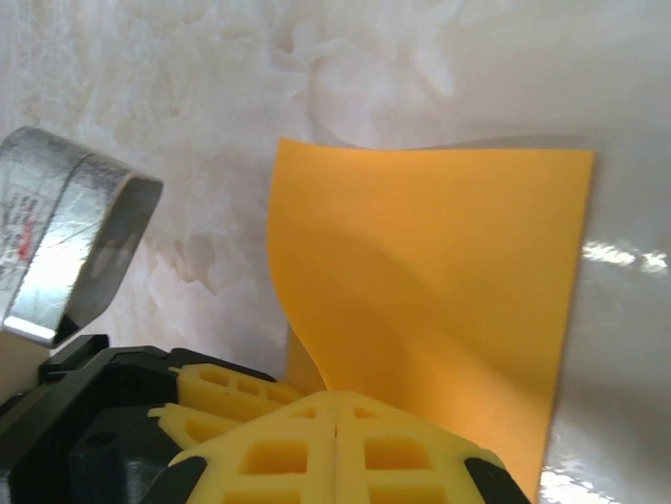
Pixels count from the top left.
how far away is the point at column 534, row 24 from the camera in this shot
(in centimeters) 9.8 centimeters or so.
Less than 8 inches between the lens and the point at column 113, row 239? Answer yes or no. Yes.
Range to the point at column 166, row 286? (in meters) Its depth is about 0.226 meters.
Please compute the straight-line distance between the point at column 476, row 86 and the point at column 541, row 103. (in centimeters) Around 1.8 centimeters, point to point.
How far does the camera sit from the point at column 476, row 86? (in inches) It's 4.2 inches away.
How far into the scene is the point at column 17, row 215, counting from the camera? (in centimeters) 8.0 centimeters, roughly.
